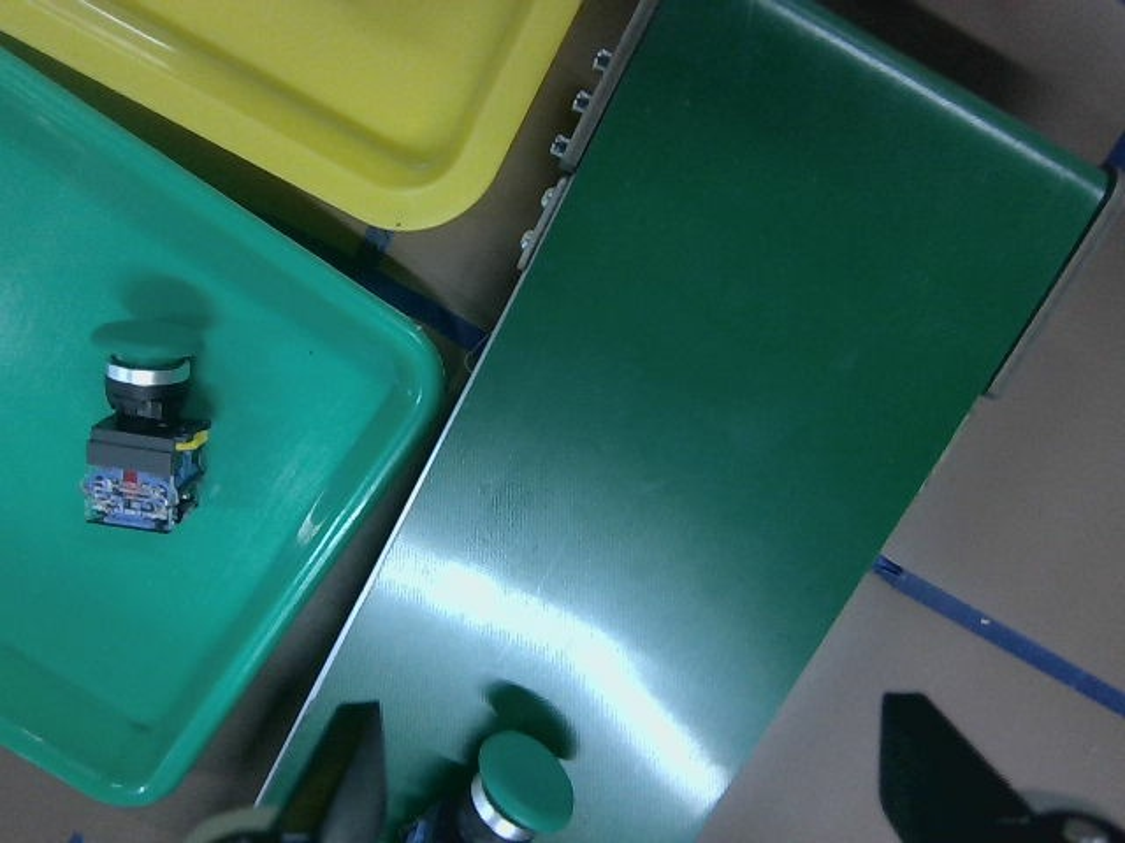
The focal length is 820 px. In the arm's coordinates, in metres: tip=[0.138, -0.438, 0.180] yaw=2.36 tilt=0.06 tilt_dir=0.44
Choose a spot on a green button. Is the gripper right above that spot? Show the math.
Green button: pixel (524, 780)
Spot straight below the gripper: (608, 535)
Gap right in the picture: about -0.031 m
Gap up in the picture: about -0.085 m
Picture right, in the arm's axes = (cos(yaw), sin(yaw)) = (cos(2.36), sin(2.36)) = (-0.710, 0.704)
Picture up, in the arm's axes = (-sin(yaw), cos(yaw)) = (-0.704, -0.710)
Move = gap right * picture right + gap up * picture up = -0.031 * (-0.710, 0.704) + (-0.085) * (-0.704, -0.710) = (0.082, 0.039) m
New position = tip + move = (0.138, -0.438) + (0.082, 0.039) = (0.220, -0.399) m
Length of the move = sqrt(0.082^2 + 0.039^2) = 0.091 m
Lined up (within 0.02 m)? 0.091 >= 0.02, so no
